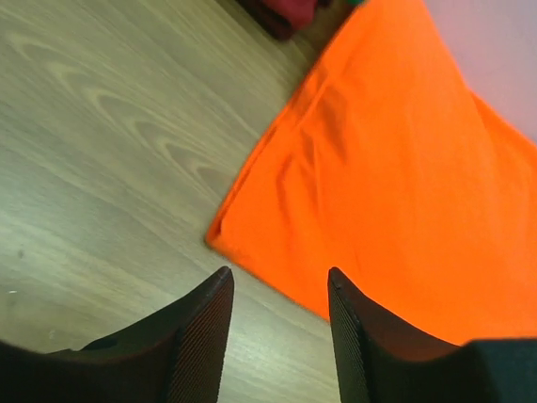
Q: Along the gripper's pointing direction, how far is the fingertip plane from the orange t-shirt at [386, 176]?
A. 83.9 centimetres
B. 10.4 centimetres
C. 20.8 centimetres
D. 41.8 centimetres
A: C
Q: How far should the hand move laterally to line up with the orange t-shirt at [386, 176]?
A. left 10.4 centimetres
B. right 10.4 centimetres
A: B
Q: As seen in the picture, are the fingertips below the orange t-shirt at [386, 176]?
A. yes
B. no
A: A
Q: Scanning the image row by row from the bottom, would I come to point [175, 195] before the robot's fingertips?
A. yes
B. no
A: B
